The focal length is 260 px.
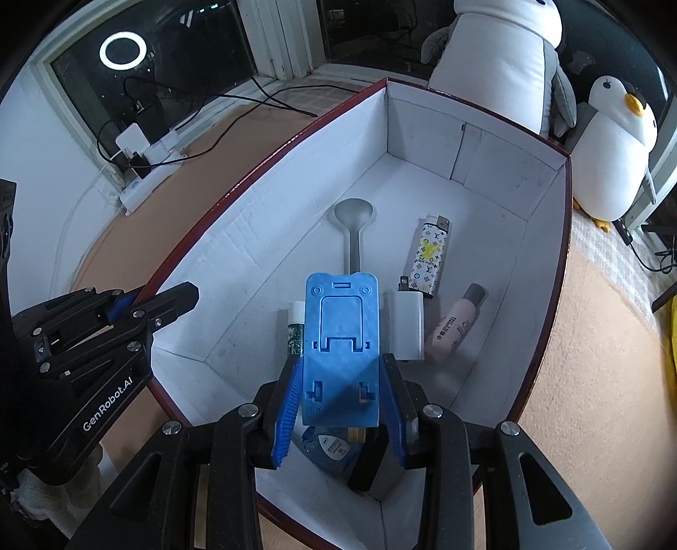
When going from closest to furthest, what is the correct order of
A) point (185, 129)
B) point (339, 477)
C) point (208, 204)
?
point (339, 477), point (208, 204), point (185, 129)

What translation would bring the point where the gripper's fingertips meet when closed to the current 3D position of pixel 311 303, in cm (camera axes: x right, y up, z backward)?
(-1.5, 3.2, 0.0)

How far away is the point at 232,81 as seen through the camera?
1.261 feet

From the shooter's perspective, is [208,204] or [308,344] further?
[208,204]

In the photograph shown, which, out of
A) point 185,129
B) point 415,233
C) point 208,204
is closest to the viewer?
point 415,233

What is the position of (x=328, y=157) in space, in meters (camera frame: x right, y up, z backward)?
(-0.009, 0.115, -0.199)

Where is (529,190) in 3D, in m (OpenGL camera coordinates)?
(0.188, 0.103, -0.193)

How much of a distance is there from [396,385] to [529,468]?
5.9 cm

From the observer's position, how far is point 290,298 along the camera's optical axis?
0.711ft

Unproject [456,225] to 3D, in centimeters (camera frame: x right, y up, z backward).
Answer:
(11.4, 6.7, -23.0)

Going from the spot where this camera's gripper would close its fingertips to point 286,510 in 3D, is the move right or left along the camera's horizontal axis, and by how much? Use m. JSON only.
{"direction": "left", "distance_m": 0.023}

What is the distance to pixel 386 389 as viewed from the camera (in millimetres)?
96

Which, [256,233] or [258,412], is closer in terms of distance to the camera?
[258,412]

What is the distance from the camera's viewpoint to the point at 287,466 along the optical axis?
0.12 meters

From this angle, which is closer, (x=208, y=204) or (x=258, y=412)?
(x=258, y=412)

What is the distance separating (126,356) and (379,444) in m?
0.16

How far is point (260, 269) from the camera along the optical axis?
0.689ft

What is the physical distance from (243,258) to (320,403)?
0.12 meters

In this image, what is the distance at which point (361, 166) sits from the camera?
0.25 m

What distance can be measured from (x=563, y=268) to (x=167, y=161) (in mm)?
482

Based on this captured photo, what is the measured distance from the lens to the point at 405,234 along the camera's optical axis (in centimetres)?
23.0

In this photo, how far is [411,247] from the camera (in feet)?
0.74

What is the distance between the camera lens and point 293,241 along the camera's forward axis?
0.23m

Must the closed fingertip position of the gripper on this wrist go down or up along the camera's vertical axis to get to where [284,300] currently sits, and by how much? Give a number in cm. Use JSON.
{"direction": "up", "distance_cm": 3.2}

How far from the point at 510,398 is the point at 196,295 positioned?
0.602 feet

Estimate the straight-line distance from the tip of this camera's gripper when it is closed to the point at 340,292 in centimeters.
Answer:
3.7

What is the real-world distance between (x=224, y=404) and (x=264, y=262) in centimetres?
11.6
